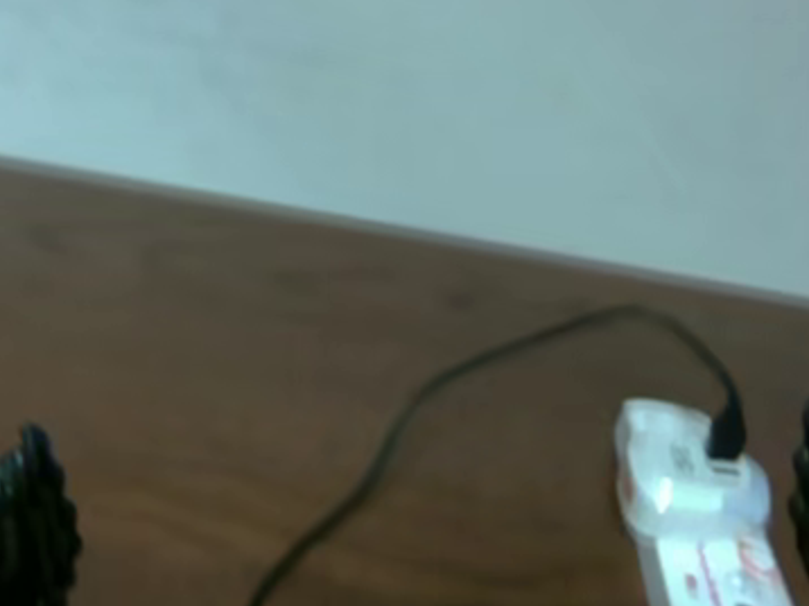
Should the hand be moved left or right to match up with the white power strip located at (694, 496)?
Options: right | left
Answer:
right
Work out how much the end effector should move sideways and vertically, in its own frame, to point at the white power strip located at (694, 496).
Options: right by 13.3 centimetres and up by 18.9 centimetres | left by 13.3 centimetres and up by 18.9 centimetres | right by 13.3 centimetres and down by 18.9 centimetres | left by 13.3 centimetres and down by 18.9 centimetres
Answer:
right by 13.3 centimetres and down by 18.9 centimetres
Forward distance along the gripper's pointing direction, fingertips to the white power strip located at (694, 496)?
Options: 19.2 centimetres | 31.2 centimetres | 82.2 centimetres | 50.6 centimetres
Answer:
19.2 centimetres
